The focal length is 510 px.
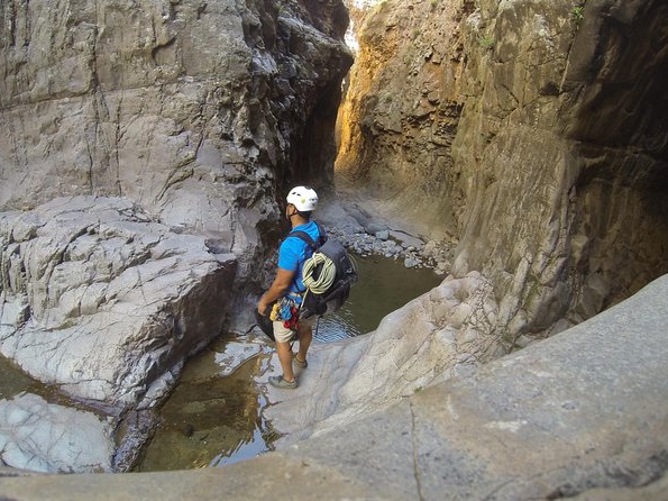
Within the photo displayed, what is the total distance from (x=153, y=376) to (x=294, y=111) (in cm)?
650

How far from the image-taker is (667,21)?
426 centimetres

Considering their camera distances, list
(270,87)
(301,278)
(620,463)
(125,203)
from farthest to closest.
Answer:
(270,87), (125,203), (301,278), (620,463)

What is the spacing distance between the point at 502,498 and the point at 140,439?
3339 mm

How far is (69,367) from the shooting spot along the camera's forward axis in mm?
4464

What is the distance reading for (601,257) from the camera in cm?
499

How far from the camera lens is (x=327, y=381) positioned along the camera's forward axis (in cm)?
486

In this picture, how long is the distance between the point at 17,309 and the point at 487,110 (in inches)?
276

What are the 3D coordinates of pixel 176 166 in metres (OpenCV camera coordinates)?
(-1.90, -1.01, 6.17)

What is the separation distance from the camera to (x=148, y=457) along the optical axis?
3.84 m

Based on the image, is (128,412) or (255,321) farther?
(255,321)

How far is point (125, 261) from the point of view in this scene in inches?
197

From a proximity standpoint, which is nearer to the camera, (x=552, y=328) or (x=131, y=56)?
(x=552, y=328)

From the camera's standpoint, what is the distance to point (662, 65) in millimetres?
4546

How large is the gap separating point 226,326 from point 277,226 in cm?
191

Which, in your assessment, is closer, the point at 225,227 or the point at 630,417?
the point at 630,417

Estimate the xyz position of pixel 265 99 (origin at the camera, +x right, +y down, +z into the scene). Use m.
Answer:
(-1.00, -2.20, 7.43)

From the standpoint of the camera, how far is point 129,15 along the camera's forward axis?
240 inches

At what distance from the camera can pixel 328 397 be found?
4594 millimetres

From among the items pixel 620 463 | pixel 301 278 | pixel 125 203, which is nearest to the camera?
pixel 620 463

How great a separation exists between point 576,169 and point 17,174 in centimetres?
611

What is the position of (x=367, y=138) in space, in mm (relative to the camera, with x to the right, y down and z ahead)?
(1094, -3631, 16581)

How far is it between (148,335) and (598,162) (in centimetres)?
458
